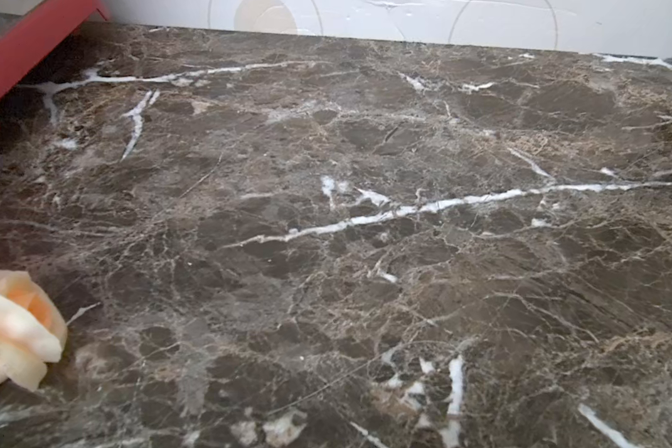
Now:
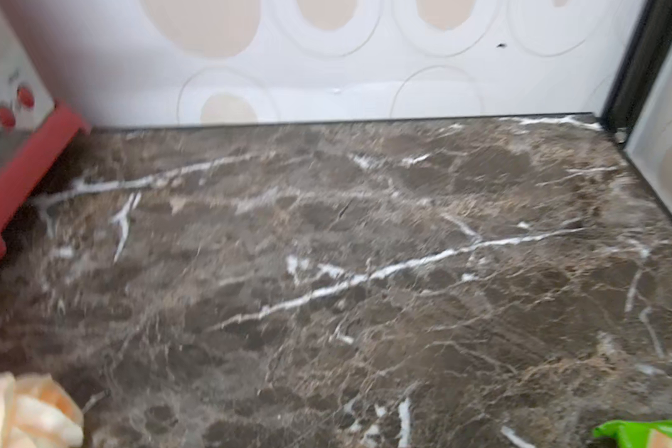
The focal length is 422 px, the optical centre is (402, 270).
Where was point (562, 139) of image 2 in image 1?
[653, 82]
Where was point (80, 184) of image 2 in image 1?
[92, 75]
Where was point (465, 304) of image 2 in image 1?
[535, 253]
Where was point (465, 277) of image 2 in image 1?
[535, 222]
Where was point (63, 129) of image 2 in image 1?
[76, 5]
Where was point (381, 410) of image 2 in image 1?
[427, 366]
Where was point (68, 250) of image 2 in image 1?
[72, 142]
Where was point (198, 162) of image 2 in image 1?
[227, 64]
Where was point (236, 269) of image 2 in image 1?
[262, 184]
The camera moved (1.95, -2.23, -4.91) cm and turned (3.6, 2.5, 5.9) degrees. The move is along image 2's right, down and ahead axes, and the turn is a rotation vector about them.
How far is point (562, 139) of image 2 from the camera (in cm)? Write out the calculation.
In image 1: (653, 82)
Lens distortion: small, but non-square pixels can throw off triangulation
Depth by eye ≈ 41.2 cm
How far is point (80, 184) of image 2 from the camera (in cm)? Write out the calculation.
In image 1: (92, 75)
Lens distortion: small, but non-square pixels can throw off triangulation
Depth by eye ≈ 35.0 cm
